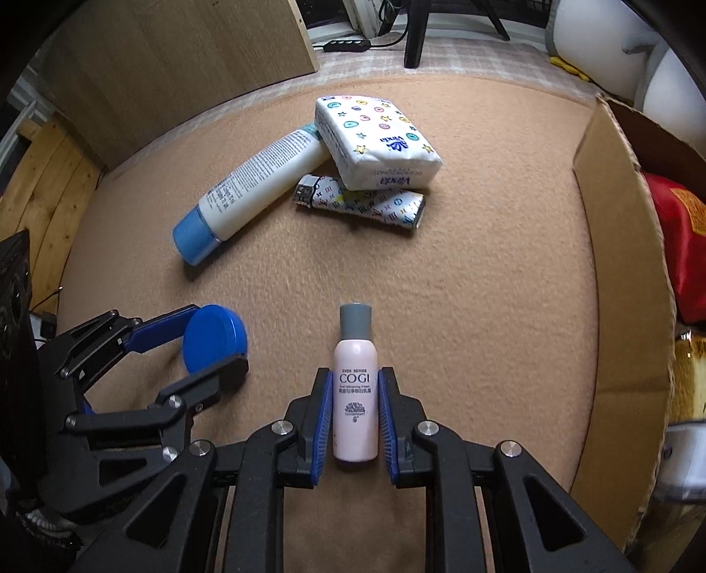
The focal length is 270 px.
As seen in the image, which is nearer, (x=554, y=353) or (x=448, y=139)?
(x=554, y=353)

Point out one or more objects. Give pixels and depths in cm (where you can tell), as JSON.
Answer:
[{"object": "small pink bottle", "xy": [355, 397], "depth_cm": 10.8}, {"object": "red packet", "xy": [680, 247]}, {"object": "Vinda tissue pack", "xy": [377, 141], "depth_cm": 11.8}, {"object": "cardboard box", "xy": [618, 265]}, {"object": "patterned lighter", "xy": [362, 203], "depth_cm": 14.4}]

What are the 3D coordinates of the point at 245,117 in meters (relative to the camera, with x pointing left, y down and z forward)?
(0.119, -0.205, 0.229)

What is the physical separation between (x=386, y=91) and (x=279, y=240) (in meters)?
0.165

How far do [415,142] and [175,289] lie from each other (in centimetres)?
20.0

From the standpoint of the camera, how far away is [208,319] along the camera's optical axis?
0.149m

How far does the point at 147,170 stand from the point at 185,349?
1.090ft

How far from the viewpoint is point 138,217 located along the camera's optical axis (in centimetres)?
24.3

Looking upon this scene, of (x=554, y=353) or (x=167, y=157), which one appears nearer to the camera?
(x=554, y=353)

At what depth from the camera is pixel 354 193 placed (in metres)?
0.146

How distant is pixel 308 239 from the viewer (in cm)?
15.9

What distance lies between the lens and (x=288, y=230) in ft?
0.542

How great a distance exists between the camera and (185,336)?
0.500 feet

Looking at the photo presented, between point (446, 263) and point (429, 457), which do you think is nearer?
point (429, 457)

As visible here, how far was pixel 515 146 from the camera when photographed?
13.9 cm

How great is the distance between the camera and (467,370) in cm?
11.8

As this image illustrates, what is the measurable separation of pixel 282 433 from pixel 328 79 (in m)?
0.315

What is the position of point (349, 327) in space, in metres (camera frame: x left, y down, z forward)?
(0.002, 0.010, 0.119)
